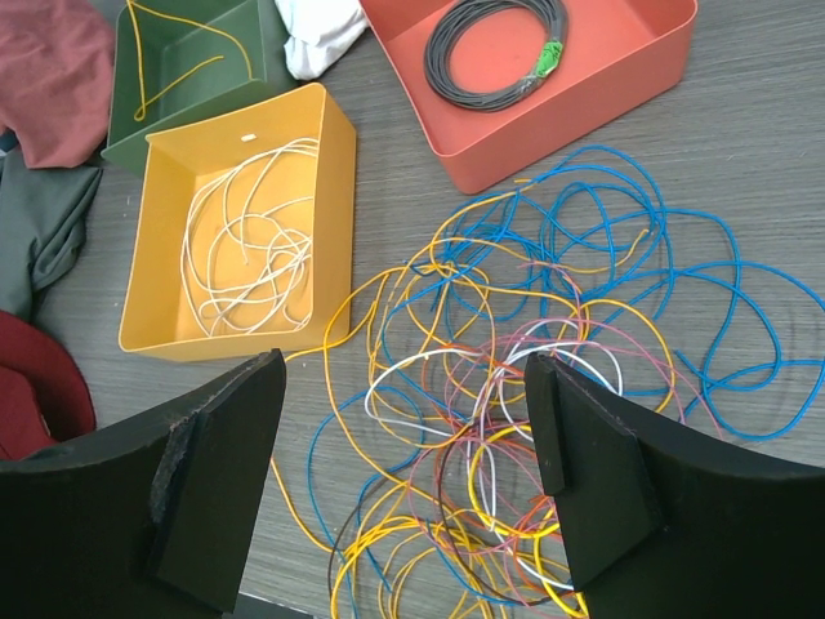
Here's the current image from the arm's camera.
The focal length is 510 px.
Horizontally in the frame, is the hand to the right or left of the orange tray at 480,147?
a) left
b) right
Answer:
a)
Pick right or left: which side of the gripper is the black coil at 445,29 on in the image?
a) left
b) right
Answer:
b)
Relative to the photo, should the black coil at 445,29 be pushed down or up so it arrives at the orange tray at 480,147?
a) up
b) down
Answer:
b)
